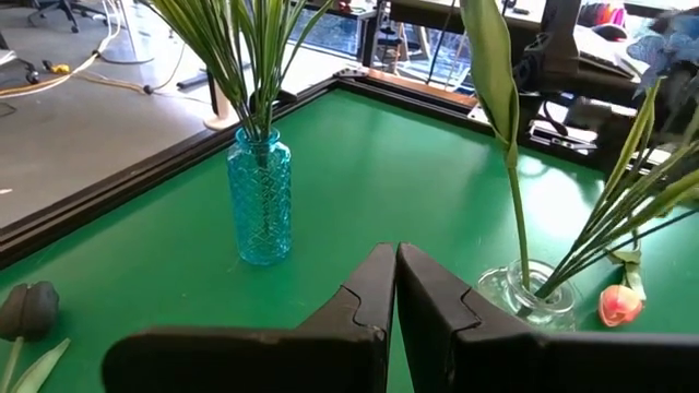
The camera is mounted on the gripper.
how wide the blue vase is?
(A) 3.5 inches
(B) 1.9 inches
B
